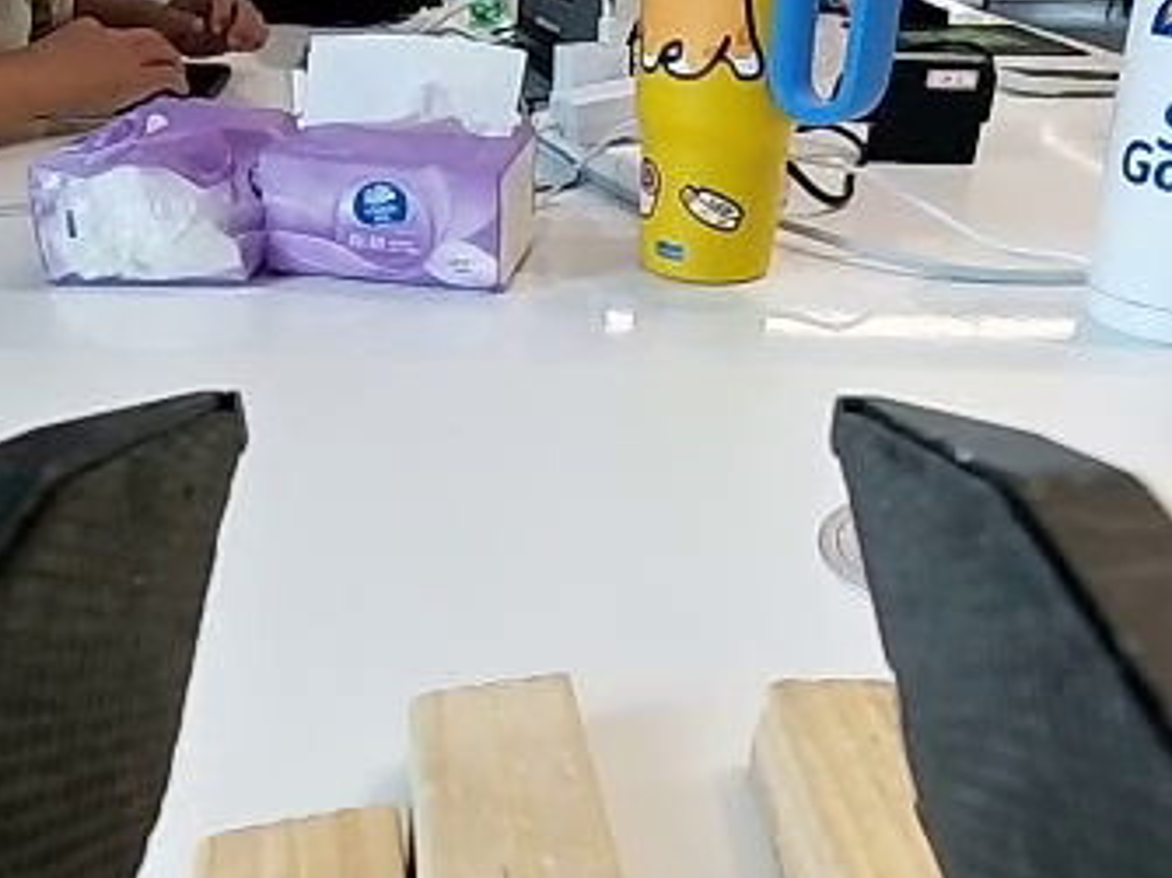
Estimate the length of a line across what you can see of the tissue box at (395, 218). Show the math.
Real size ~ 7.3 cm
Edges: (395, 127), (395, 281)
Size in the image = 281 - 127 = 154 px
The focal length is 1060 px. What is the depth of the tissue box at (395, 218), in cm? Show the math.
Distance = focal length * real size / size in the image = 1060 * 7.3 / 154 = 50.2 cm
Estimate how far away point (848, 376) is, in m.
0.42
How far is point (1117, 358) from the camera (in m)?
0.44
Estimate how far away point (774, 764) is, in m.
0.21
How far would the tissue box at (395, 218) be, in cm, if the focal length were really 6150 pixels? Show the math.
Distance = focal length * real size / size in the image = 6150 * 7.3 / 154 = 291.5 cm
